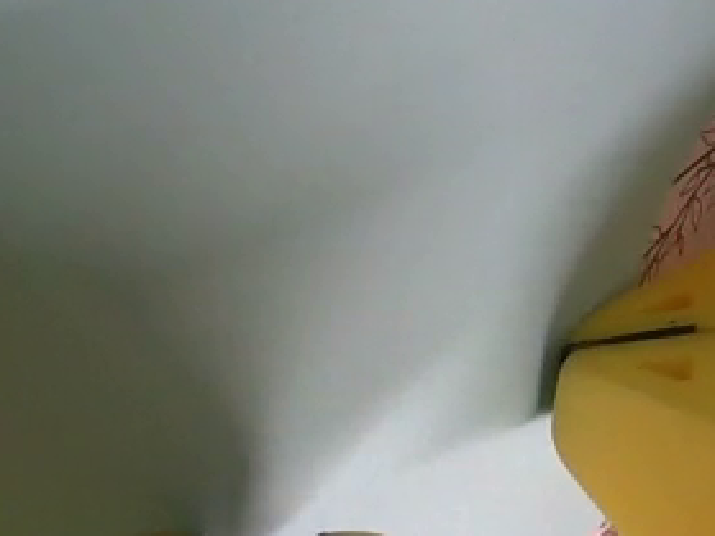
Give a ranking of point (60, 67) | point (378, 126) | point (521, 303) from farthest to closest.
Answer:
point (521, 303), point (378, 126), point (60, 67)

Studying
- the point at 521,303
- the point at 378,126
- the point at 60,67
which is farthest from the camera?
the point at 521,303

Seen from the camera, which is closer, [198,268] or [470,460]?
[198,268]

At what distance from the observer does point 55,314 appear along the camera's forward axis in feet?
0.23

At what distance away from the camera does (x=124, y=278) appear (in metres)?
0.07

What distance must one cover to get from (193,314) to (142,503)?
0.061 ft

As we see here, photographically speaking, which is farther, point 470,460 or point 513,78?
point 470,460

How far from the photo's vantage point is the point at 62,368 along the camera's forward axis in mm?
73

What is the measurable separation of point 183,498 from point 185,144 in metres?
0.04

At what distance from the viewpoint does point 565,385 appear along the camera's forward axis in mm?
125

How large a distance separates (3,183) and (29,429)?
2.0cm

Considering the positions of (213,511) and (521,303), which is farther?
(521,303)

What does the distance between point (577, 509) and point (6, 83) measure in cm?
11.8

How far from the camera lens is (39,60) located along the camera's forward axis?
0.201 feet

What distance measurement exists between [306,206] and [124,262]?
1.7 cm

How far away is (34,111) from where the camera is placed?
0.205 ft

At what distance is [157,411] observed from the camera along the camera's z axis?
0.08m

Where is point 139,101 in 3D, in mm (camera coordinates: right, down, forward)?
(-15, -12, 68)

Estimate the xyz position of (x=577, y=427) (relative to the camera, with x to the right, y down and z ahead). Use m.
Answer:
(0.026, 0.019, 0.125)

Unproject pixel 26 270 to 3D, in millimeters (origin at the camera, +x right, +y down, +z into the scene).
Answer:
(-23, 0, 67)

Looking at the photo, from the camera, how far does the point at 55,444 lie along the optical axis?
0.08 meters

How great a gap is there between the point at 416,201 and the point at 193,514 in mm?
35

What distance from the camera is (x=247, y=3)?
70 millimetres
